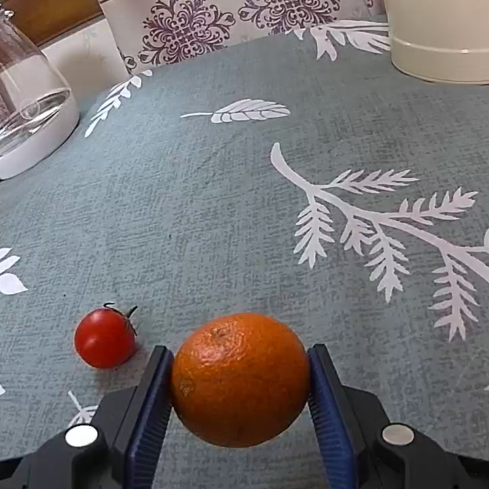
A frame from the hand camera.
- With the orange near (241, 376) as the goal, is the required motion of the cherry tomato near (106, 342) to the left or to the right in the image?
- right
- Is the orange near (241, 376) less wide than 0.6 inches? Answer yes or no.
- no
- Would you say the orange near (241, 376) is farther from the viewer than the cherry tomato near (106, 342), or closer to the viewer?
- closer
